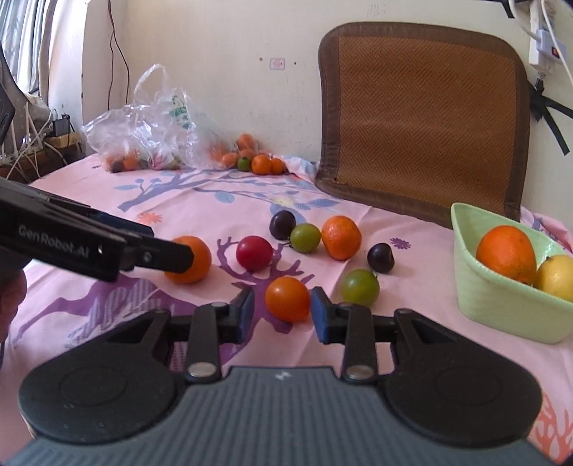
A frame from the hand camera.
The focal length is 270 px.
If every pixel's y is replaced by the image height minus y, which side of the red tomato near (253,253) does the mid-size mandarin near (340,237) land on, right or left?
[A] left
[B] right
B
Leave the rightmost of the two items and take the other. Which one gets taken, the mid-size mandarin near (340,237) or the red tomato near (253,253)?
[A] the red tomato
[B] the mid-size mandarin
A
